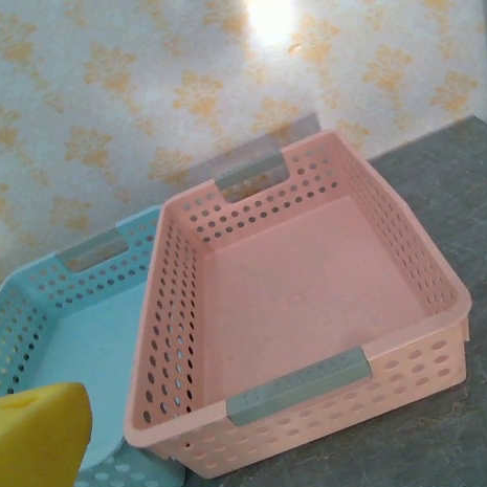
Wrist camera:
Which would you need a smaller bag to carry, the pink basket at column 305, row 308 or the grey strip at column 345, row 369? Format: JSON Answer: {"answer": "the grey strip"}
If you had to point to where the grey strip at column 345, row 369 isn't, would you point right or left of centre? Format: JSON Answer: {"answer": "left"}
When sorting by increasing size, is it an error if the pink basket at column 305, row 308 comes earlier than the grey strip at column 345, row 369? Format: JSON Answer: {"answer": "yes"}
